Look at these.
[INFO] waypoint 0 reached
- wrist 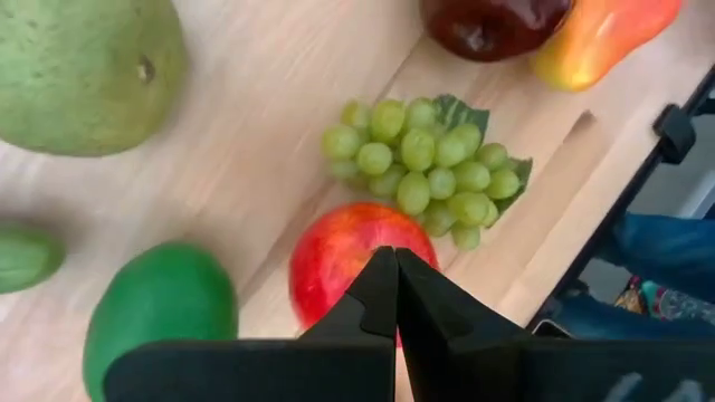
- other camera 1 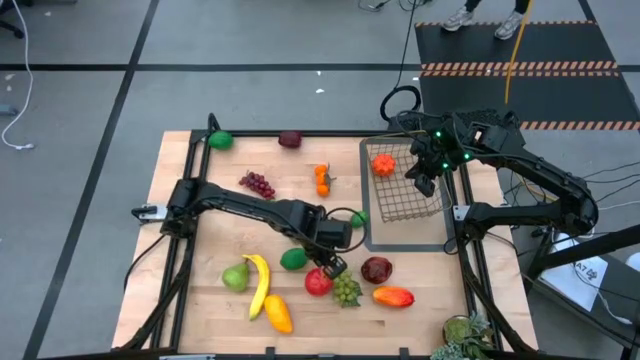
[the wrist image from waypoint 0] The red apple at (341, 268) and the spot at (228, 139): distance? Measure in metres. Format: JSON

{"result_m": 0.097}

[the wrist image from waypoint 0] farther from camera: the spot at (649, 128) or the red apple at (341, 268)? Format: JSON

{"result": "spot at (649, 128)"}

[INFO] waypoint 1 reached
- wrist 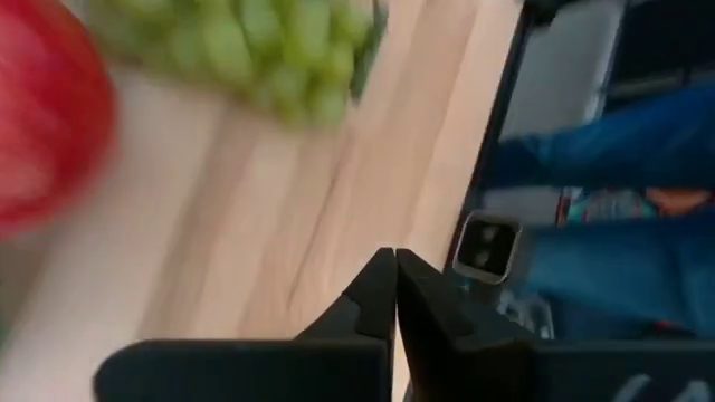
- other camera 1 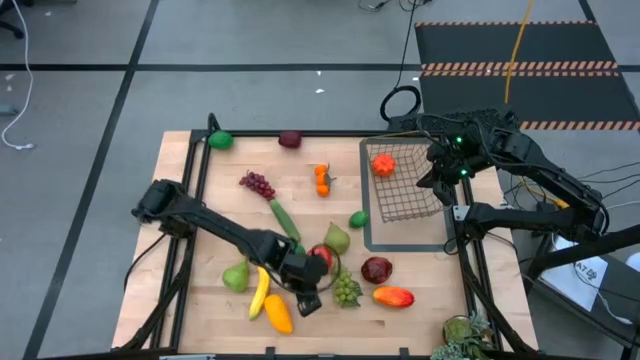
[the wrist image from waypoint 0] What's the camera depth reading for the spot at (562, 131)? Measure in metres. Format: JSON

{"result_m": 0.273}

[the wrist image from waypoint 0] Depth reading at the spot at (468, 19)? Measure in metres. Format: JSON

{"result_m": 0.173}

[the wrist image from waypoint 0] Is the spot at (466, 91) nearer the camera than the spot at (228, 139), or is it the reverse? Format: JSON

{"result": "spot at (228, 139)"}

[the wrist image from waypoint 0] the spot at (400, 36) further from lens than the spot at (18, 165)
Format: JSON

{"result": true}

